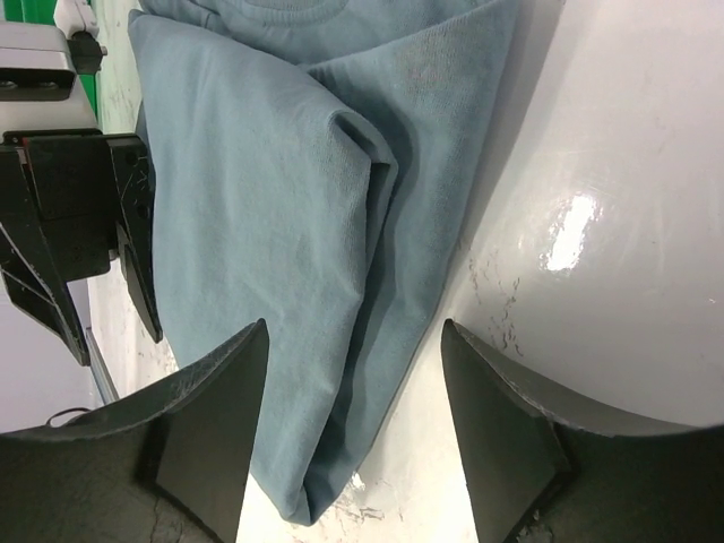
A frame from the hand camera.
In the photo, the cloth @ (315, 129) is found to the left of the gripper.
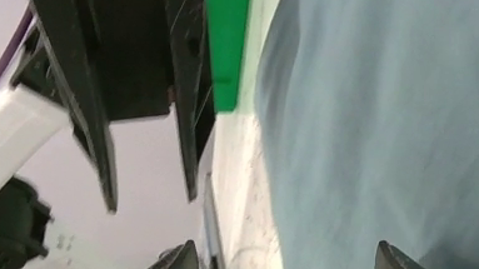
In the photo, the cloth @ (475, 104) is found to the right of the gripper.
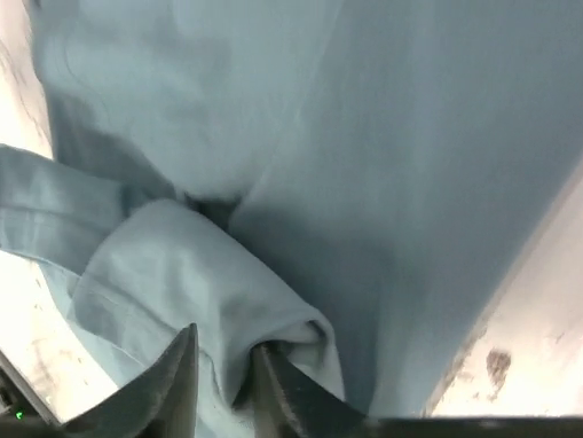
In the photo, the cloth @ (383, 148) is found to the right of the gripper.
